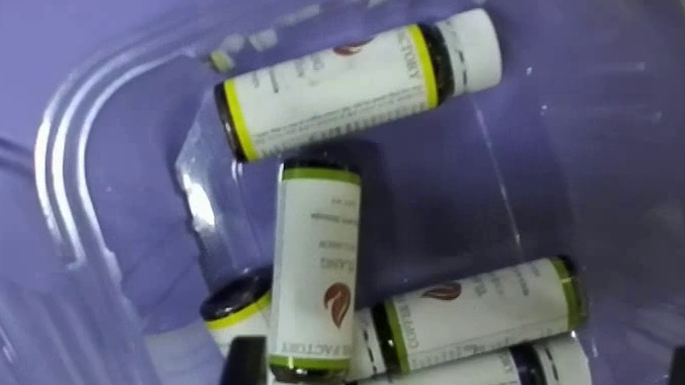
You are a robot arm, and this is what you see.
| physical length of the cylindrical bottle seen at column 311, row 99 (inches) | 3.1 |
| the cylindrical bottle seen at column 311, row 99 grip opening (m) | 0.023 |
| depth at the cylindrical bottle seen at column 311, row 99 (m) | 0.202 |
